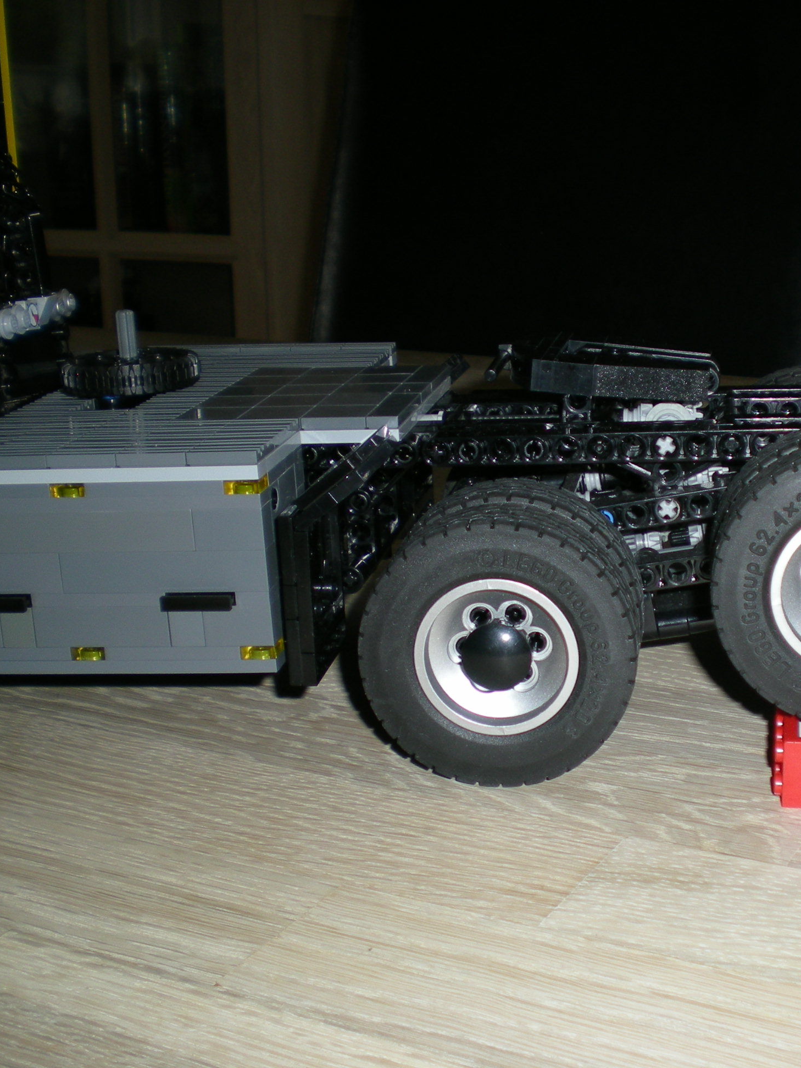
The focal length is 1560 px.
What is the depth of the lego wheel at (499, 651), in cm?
36.0
